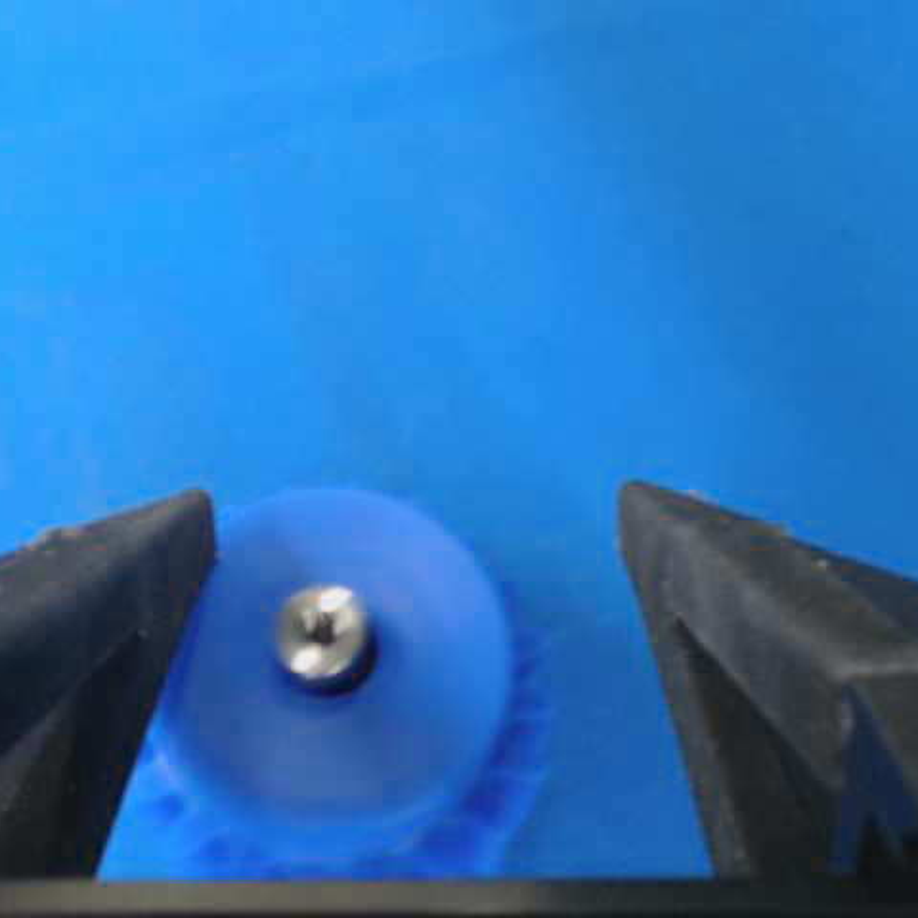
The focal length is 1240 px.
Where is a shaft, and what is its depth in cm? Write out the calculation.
Position in the image: (322, 637)
Edge pixels: (327, 586), (327, 691)
Apparent span = 691 − 586 = 105 px
Physical span ≈ 1.4 cm
Depth = focal length × physical span ÷ apparent span = 1240 × 1.4 ÷ 105 = 16.5 cm
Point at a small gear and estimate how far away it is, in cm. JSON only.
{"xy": [333, 676], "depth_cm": 15.4}
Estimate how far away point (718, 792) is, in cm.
12.5
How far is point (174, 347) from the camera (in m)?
0.254
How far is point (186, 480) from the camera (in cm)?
23.8
